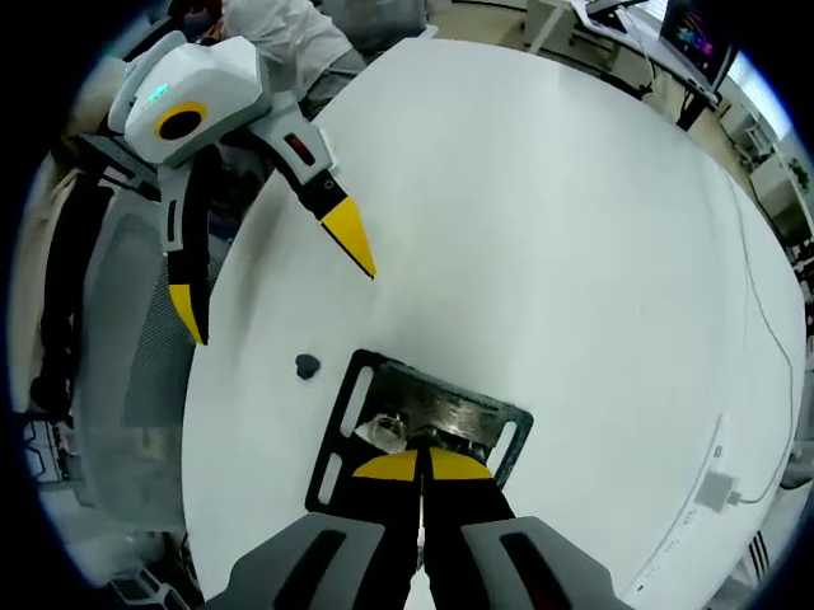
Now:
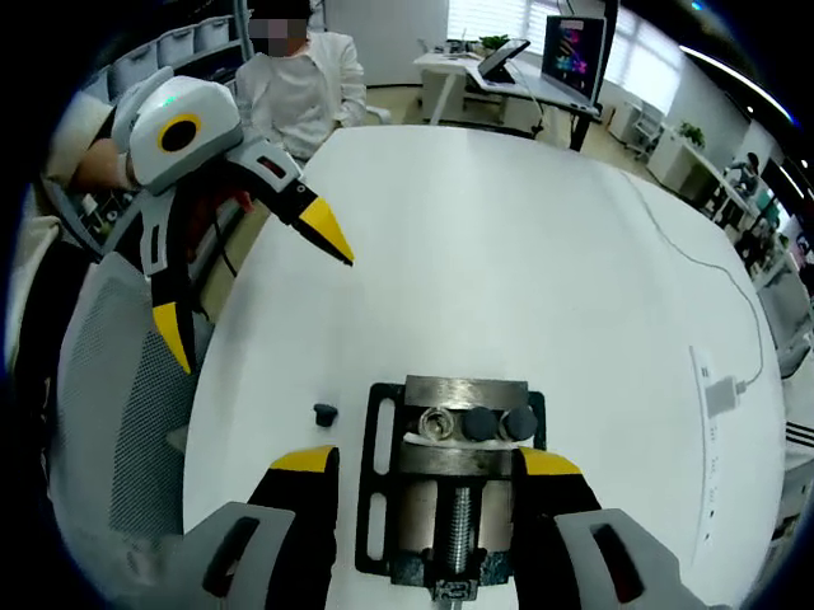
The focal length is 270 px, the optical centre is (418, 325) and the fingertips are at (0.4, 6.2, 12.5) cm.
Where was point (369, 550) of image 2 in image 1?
[320, 495]
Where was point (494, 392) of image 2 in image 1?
[465, 416]
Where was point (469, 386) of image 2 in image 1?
[439, 403]
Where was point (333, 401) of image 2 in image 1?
[318, 355]
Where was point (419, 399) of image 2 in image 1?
[387, 397]
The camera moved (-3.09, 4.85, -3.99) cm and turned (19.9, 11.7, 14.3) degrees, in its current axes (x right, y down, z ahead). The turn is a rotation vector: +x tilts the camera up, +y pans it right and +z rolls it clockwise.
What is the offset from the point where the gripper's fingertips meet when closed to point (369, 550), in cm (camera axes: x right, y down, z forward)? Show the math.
Same point in image 1: (320, 495)
Lens distortion: noticeable, but triangulation still works here
Corrected for the turn = (320, 495) rotated by (-19.9, -11.7, -14.3) degrees = (280, 751)
Parallax in y = 751 - 550 = 201 px
Pixels from centre = 751 - 325 = 426 px
Depth = (focal length * move down - pixels from centre * move ahead) / parallax = (270 * 4.85 - 426 * (-3.99)) / 201 = (1309.5 - (-1699.74)) / 201 = 3009.24 / 201 = 15.0 cm
Right of the camera ≈ -3.8 cm
Down from the camera ≈ 17.2 cm
Offset = (right, down, depth) - fingertips = (-3.8, 17.2, 15.0) - (0.4, 6.2, 12.5) = (-4.2, 11.0, 2.5) cm
Between the fingers? no
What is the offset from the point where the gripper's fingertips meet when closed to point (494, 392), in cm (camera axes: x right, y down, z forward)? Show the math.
Same point in image 1: (465, 416)
Lens distortion: small
Corrected for the turn = (465, 416) rotated by (-19.9, -11.7, -14.3) degrees = (451, 523)
Parallax in y = 523 - 392 = 131 px
Pixels from centre = 523 - 325 = 198 px
Depth = (focal length * move down - pixels from centre * move ahead) / parallax = (270 * 4.85 - 198 * (-3.99)) / 131 = (1309.5 - (-790.02)) / 131 = 2099.52 / 131 = 16.0 cm
Right of the camera ≈ 4.7 cm
Down from the camera ≈ 4.2 cm
Offset = (right, down, depth) - fingertips = (4.7, 4.2, 16.0) - (0.4, 6.2, 12.5) = (4.3, -2.0, 3.5) cm
Between the fingers? no
